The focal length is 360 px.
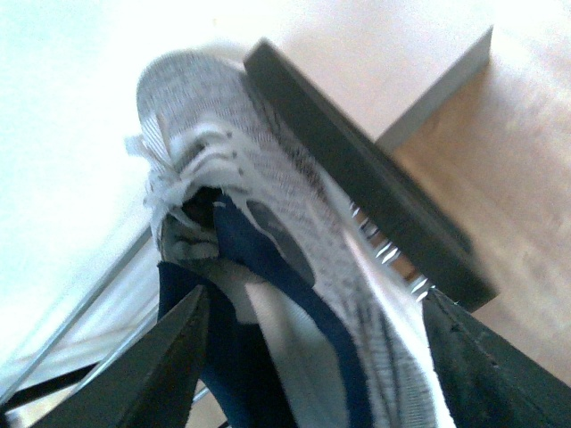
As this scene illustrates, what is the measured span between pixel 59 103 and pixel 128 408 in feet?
0.696

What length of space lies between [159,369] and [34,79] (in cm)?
19.7

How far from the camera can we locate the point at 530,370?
0.224 feet

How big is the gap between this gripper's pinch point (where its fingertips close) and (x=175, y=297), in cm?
6.0

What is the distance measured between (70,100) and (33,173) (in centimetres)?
6.1

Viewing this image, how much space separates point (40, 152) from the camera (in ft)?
0.751

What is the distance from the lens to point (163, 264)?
0.449ft

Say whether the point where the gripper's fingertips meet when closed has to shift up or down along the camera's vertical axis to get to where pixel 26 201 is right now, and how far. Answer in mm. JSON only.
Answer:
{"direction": "up", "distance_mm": 35}

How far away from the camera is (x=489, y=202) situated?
23.96 inches

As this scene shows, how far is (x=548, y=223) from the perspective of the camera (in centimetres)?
56.0

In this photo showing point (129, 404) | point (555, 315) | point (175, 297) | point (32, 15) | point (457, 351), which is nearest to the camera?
point (129, 404)

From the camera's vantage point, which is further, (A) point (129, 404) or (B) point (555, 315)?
(B) point (555, 315)

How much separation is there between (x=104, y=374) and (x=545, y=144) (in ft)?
2.339

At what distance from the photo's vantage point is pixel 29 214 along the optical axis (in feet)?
0.864

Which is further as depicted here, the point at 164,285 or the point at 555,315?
the point at 555,315

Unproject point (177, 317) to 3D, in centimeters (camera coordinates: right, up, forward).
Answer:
(-2.5, -2.3, 8.2)

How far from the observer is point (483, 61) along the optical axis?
627 mm

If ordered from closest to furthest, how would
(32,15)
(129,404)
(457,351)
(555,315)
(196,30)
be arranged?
(129,404) → (457,351) → (32,15) → (196,30) → (555,315)

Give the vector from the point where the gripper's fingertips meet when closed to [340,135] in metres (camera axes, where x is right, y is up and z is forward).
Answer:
(0.016, 0.058, 0.054)

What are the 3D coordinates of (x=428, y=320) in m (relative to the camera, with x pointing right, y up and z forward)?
(0.040, -0.028, 0.098)

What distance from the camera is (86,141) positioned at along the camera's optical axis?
0.798 ft

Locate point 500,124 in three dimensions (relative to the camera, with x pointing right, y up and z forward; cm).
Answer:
(37.5, 16.4, 61.6)

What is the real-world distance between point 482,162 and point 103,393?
0.691 metres

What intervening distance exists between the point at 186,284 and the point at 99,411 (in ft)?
0.261

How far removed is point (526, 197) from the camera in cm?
58.2

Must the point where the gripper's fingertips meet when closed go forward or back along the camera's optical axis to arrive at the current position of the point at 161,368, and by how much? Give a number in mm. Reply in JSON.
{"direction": "back", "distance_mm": 29}

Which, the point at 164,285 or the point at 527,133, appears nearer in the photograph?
the point at 164,285
